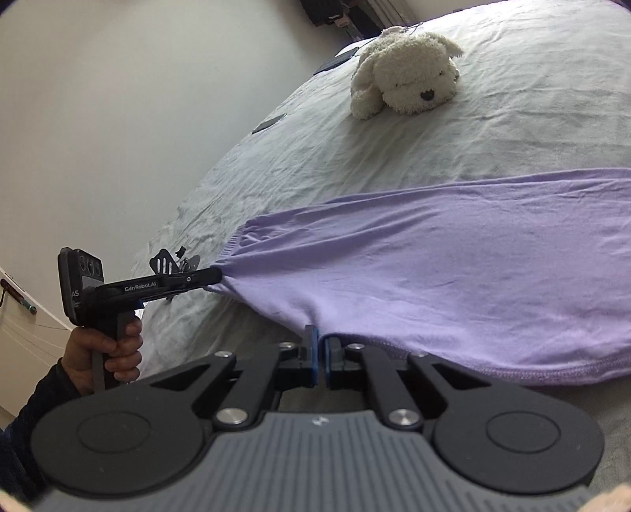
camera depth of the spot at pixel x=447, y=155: 27 cm.
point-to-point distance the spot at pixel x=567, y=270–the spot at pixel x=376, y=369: 14 cm.
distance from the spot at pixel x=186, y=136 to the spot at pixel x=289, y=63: 98 cm.
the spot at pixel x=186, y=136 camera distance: 152 cm.
